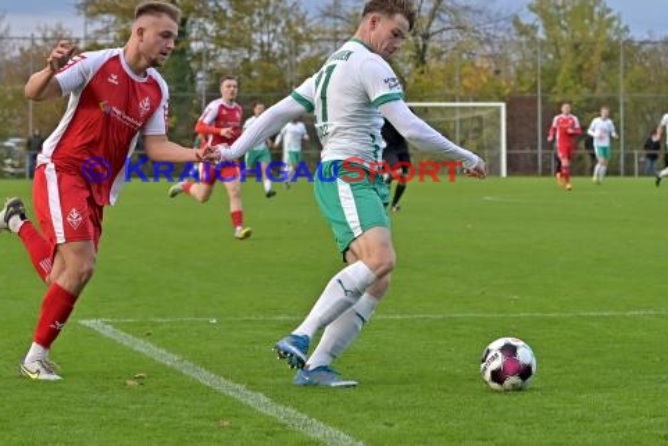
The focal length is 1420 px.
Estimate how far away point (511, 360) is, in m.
7.15
